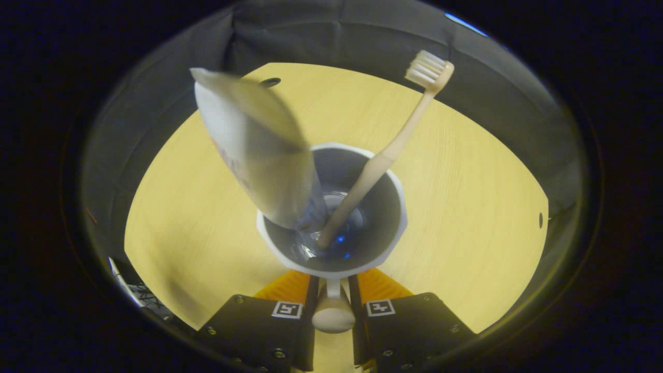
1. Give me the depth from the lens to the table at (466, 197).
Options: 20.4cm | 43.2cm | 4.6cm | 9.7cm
20.4cm
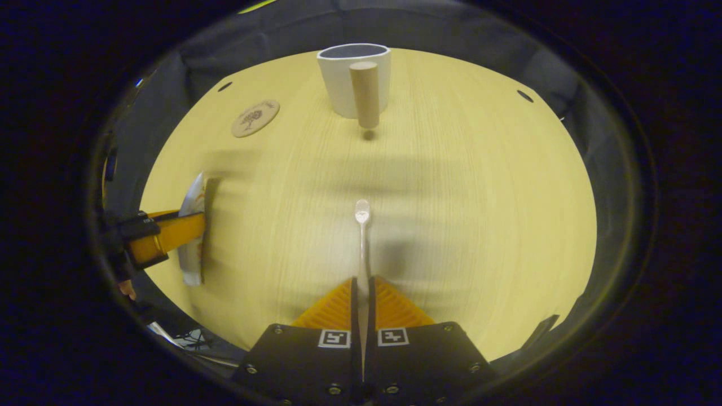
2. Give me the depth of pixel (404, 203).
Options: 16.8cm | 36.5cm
16.8cm
